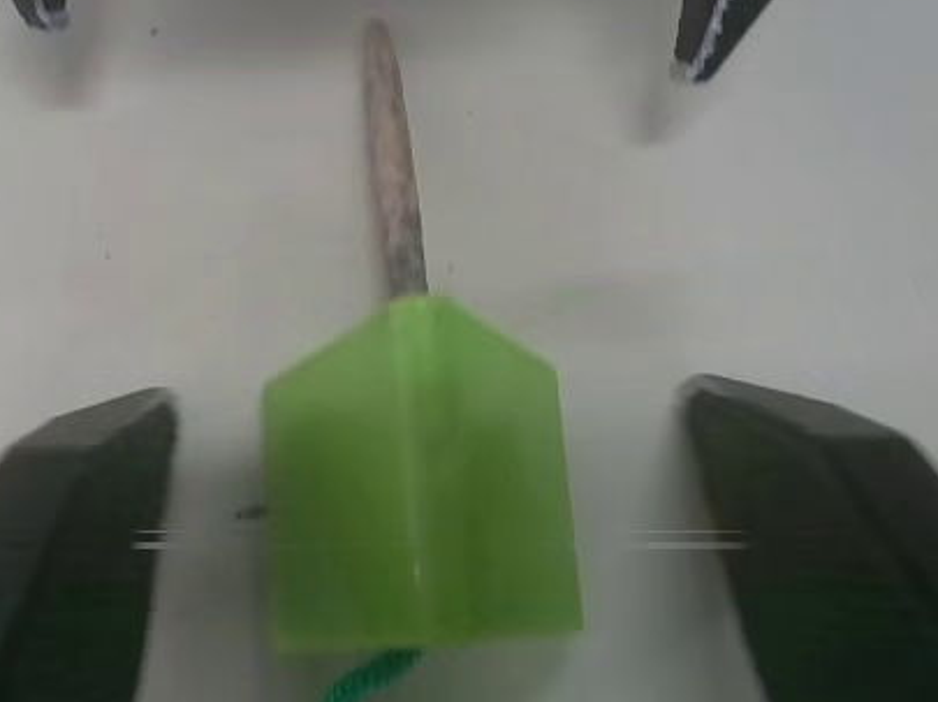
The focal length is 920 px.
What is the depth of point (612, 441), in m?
0.100
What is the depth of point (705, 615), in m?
0.093
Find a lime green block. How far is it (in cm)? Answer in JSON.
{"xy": [422, 520], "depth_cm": 7.4}
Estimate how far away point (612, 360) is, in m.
0.103
